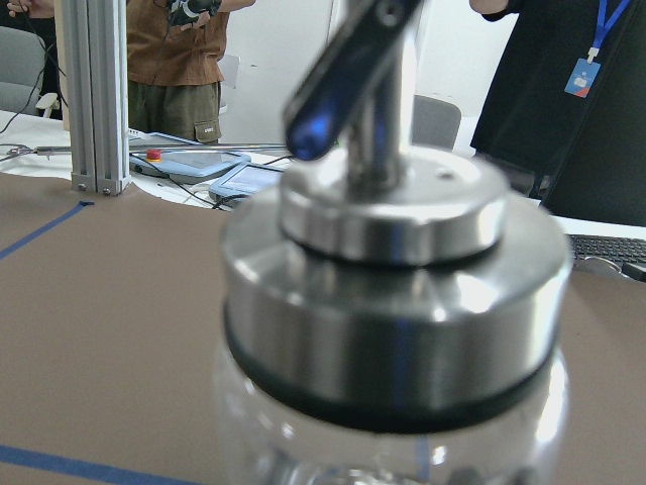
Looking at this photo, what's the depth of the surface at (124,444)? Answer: approx. 27.9 cm
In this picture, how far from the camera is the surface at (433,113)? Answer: approx. 203.9 cm
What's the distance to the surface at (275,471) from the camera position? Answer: approx. 23.1 cm
